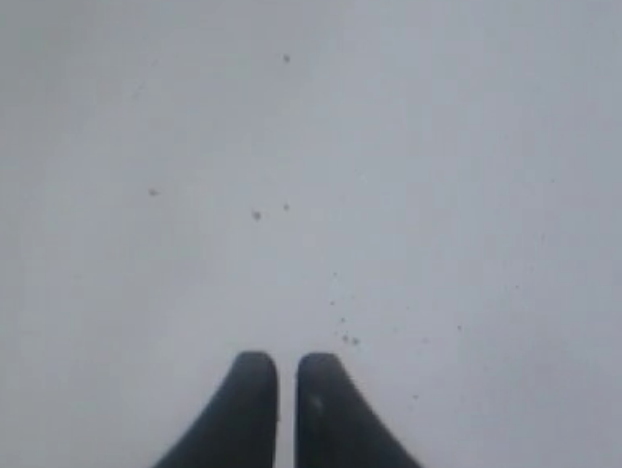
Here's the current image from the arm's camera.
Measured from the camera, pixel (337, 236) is 24.6 in away.
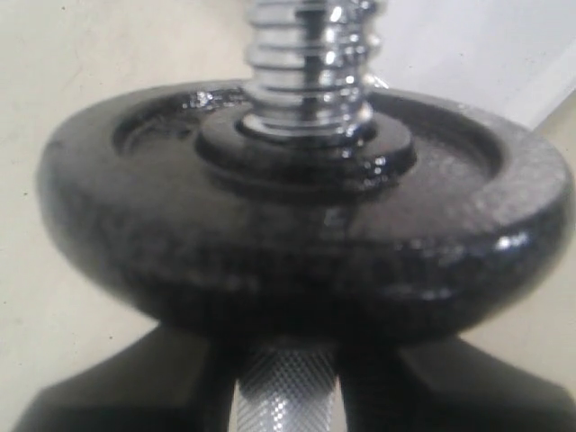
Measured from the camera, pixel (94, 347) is 10.5 in away.
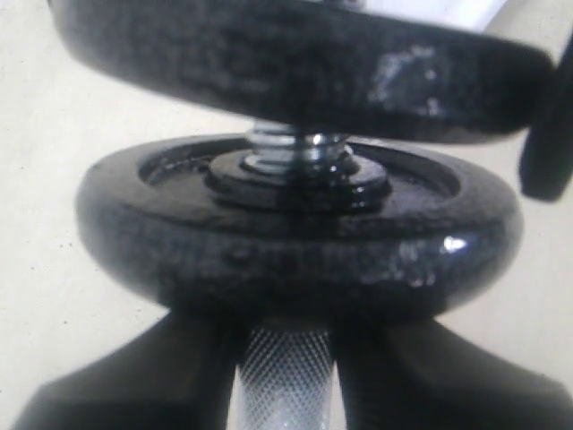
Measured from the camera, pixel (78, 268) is 10.5 in away.
